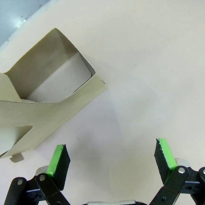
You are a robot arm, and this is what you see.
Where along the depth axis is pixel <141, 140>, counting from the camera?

~0.226 meters.

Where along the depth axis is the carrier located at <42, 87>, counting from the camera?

~0.264 meters.

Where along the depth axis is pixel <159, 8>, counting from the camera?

~0.239 meters.

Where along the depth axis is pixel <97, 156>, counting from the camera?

~0.236 meters.

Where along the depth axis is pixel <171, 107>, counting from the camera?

~0.222 meters.

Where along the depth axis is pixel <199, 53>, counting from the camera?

~0.220 meters.

